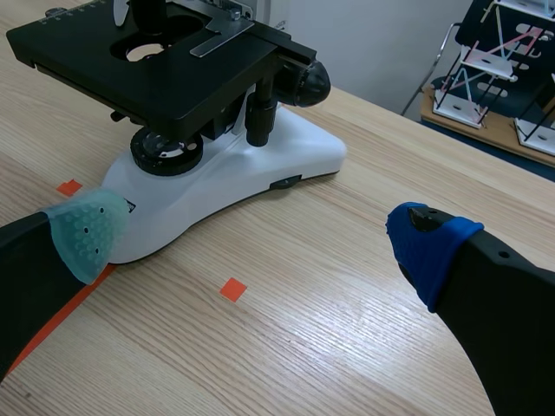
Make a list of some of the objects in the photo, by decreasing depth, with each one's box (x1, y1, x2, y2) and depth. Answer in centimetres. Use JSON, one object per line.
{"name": "orange square sticker", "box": [56, 179, 82, 197], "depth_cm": 36.9}
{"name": "orange square sticker", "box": [219, 278, 247, 302], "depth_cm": 32.8}
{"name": "black and white microscope", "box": [7, 0, 346, 263], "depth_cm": 21.0}

